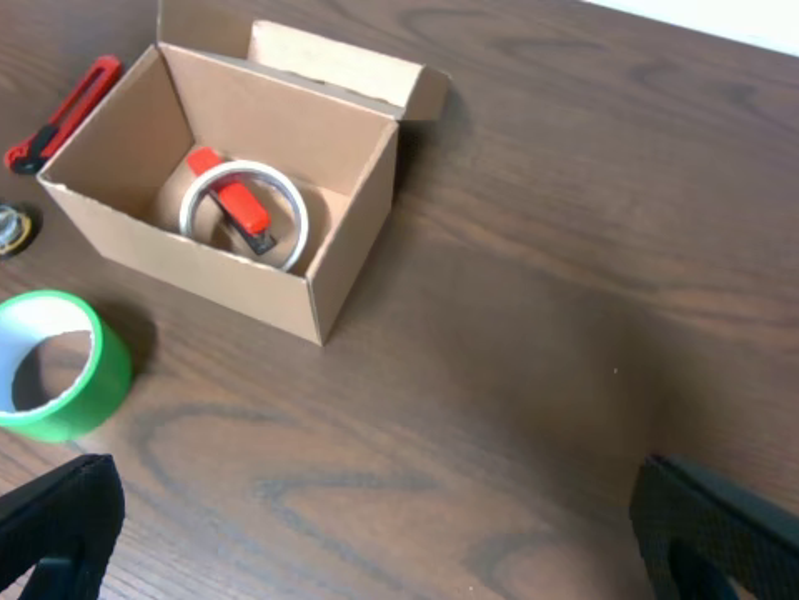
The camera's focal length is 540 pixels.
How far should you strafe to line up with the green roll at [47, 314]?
8.9 inches left

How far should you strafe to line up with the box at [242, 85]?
3.9 inches left

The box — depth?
15.5 inches

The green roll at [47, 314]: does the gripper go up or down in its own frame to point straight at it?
down

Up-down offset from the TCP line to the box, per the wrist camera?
1.9 inches up

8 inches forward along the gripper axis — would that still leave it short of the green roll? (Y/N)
Y

